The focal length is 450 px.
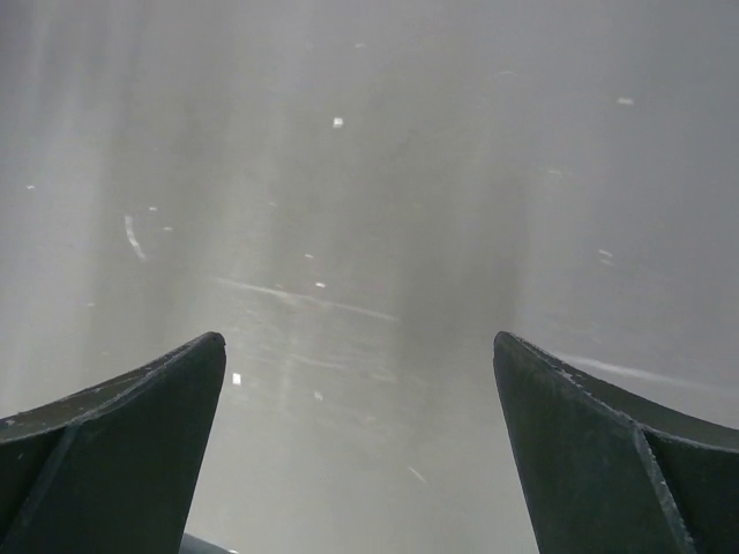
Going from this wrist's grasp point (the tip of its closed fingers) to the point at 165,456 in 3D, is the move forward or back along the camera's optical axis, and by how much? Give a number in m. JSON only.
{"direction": "back", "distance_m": 0.045}

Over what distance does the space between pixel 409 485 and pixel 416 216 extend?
16.4cm

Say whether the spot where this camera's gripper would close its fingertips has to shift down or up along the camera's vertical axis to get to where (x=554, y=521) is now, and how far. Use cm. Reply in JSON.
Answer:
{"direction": "down", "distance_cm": 3.5}

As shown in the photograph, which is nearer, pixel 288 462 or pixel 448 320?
pixel 448 320

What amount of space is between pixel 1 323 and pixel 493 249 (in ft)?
1.331

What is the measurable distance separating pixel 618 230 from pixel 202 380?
225 millimetres

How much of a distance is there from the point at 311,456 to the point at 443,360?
10.9 centimetres

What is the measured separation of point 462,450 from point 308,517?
0.112 metres

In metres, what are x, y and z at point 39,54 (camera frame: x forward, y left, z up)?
(0.379, 0.279, 0.192)

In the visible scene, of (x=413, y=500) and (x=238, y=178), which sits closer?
(x=413, y=500)

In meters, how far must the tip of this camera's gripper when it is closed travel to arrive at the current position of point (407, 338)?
0.132

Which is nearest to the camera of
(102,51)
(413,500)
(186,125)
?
(413,500)

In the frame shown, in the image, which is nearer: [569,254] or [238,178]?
[569,254]

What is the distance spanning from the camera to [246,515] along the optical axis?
0.307 metres

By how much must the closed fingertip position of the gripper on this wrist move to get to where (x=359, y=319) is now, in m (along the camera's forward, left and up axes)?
(0.138, 0.002, -0.004)

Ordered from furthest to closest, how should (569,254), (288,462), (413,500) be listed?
(288,462) > (413,500) > (569,254)

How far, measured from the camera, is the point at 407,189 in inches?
11.07

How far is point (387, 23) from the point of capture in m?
0.289

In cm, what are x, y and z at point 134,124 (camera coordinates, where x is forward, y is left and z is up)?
(34.6, 18.1, 12.1)

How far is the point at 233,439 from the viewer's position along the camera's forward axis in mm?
311

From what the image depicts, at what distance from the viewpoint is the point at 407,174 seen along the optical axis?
282mm

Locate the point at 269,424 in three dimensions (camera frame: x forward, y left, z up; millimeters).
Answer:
(303, 67, -96)

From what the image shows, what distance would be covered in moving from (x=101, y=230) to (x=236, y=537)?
0.251 m

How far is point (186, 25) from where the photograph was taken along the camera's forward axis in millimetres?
336

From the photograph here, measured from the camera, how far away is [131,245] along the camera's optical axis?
343 mm

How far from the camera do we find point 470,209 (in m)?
0.270

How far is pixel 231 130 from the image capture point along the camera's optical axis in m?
0.320
